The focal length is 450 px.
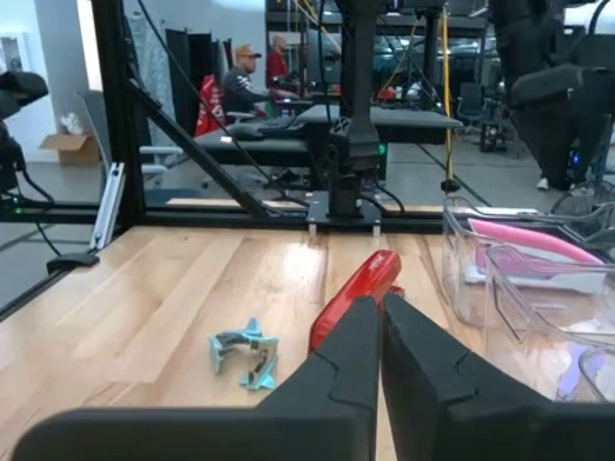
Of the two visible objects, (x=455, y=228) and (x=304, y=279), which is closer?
(x=455, y=228)

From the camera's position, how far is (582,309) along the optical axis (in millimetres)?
497

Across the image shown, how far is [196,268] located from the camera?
2.019 ft

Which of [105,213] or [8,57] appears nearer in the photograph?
[105,213]

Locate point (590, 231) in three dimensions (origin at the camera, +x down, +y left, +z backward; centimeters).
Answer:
(0.1, -46.5, -70.2)

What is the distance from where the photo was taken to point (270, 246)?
0.70 metres

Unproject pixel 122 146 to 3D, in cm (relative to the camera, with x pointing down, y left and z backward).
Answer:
(-13.5, 29.7, -74.8)

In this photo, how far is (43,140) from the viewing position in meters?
5.39

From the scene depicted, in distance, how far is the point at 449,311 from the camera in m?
0.50

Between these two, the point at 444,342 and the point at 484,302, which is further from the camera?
the point at 484,302

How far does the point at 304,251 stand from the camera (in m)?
0.68

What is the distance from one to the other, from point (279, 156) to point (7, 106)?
66.4cm

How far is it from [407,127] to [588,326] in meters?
0.84

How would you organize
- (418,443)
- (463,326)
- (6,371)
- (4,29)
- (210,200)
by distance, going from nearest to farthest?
(418,443), (6,371), (463,326), (210,200), (4,29)

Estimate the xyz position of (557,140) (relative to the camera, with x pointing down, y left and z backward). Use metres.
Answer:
(-0.088, -0.242, -0.418)

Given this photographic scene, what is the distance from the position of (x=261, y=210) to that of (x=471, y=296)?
423 millimetres

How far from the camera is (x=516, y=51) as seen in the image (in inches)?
16.92

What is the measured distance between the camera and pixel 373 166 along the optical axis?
2.401 feet

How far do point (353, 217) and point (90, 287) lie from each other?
0.41 m

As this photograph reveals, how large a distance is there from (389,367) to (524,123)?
40.9 cm

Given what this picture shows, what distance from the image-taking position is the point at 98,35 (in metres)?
0.69

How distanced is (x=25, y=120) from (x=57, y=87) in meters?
0.51

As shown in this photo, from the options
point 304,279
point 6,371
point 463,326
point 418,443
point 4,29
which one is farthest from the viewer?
point 4,29
